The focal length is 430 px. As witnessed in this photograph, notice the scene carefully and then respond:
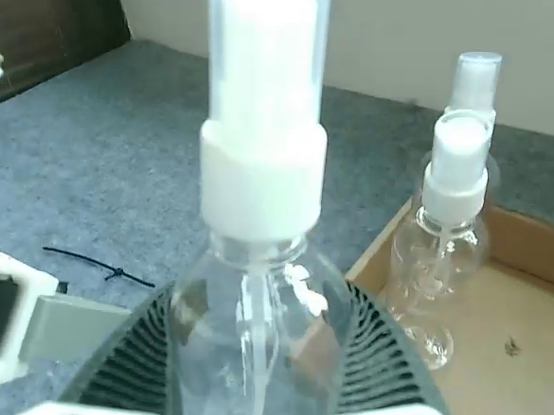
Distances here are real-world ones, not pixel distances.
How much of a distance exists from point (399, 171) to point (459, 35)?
0.137 meters

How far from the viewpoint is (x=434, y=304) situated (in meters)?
0.258

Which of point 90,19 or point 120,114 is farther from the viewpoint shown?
point 90,19

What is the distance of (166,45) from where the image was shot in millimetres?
628

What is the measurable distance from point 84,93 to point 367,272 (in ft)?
1.495

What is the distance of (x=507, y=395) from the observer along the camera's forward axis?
0.217 metres

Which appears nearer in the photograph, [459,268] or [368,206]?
[459,268]

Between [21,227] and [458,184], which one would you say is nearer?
[458,184]

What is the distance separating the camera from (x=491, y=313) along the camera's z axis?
251 millimetres

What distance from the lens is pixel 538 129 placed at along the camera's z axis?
0.378m

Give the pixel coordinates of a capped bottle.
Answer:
[259,326]

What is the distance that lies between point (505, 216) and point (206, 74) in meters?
0.406

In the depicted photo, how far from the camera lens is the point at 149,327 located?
0.325ft

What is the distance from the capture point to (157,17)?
60.3 cm

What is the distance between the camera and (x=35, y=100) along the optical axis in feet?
1.782

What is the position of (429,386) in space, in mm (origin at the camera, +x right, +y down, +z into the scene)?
(29, 34, 83)

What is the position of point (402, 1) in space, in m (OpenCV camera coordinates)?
(0.114, -0.189, 0.390)

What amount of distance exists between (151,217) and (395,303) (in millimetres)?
203
